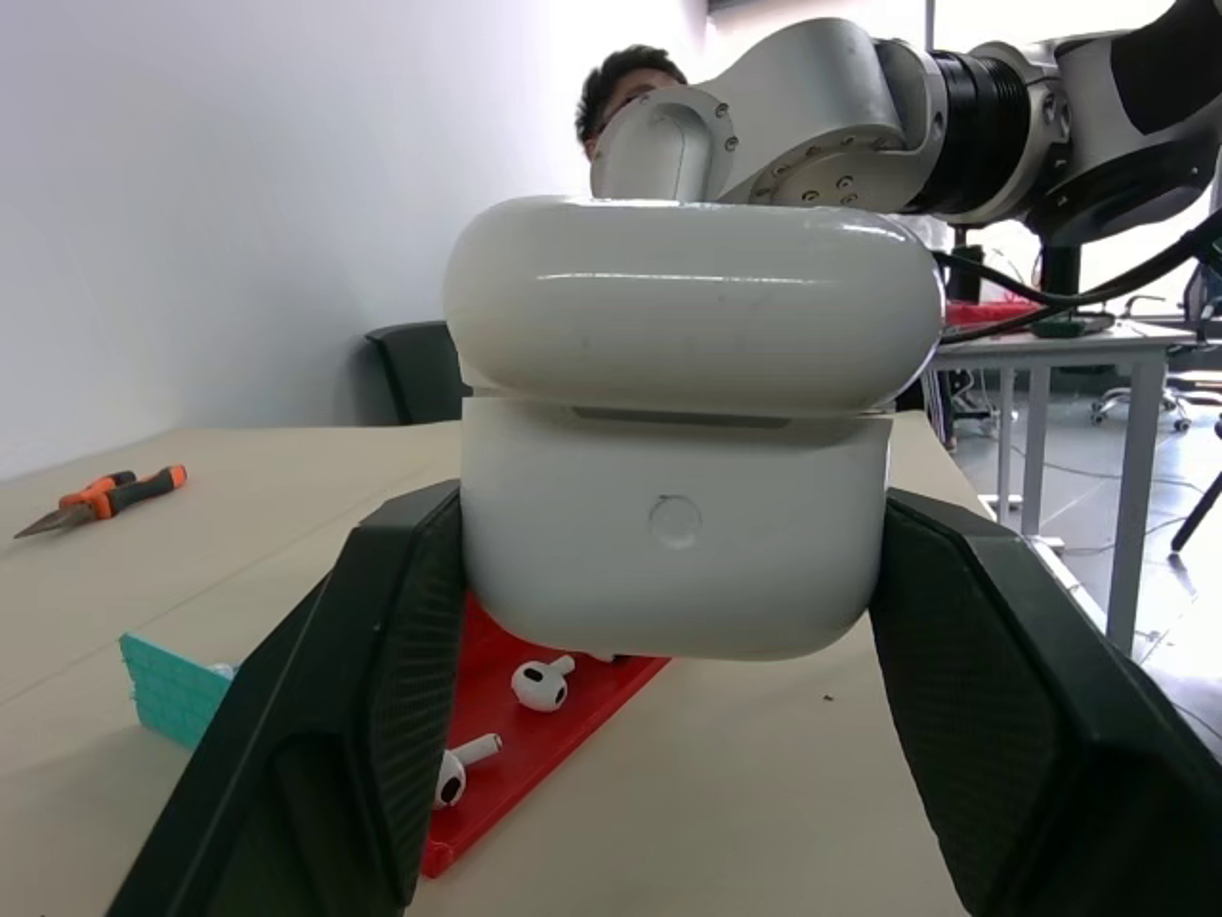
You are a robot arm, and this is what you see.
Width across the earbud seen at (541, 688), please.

0.02 m.

